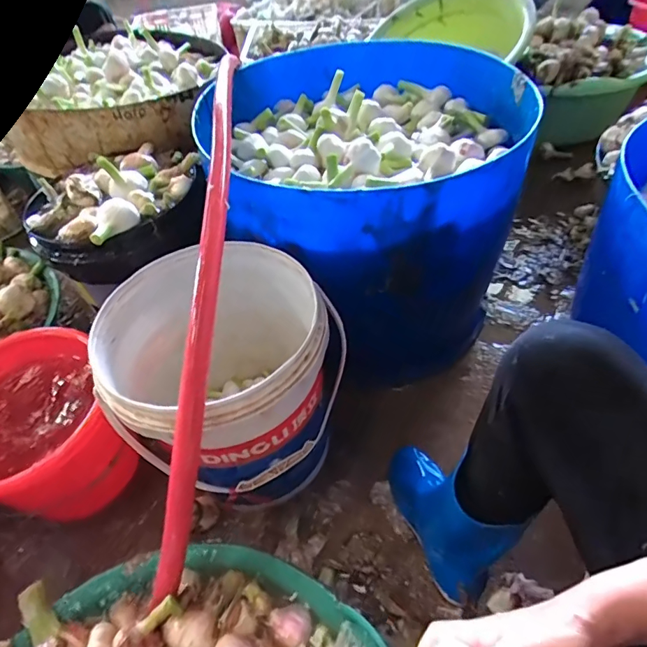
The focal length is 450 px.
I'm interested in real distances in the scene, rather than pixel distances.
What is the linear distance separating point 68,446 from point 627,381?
716 millimetres

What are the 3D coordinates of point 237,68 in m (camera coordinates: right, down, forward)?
(-0.165, -0.488, 0.861)

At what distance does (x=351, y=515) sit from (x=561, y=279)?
0.751m

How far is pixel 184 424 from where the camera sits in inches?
18.97

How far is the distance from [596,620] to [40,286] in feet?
3.461

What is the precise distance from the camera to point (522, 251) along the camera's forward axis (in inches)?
45.32

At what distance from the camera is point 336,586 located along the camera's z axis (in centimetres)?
66.8

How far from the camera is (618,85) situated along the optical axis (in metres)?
1.291

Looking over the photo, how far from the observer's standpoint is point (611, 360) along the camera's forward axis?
391 millimetres

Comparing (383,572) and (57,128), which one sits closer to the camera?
(383,572)

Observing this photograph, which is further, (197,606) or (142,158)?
(142,158)

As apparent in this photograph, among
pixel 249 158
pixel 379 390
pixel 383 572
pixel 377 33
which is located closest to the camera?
pixel 383 572

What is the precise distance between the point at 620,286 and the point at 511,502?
0.939ft

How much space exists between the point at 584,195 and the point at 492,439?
1227 mm

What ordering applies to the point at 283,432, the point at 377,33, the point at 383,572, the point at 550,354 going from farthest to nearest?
the point at 377,33, the point at 383,572, the point at 283,432, the point at 550,354

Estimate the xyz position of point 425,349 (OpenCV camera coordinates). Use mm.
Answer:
(192, 48, 848)

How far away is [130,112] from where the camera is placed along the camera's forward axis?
33.69 inches

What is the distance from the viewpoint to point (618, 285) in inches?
21.39

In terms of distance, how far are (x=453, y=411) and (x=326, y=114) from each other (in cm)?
59.1

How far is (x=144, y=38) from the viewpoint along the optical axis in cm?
111.7

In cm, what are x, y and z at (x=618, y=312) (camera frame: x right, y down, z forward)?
(35.2, -1.3, 53.6)

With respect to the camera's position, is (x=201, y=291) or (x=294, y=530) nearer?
(x=201, y=291)

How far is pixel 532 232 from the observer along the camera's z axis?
1.195 metres
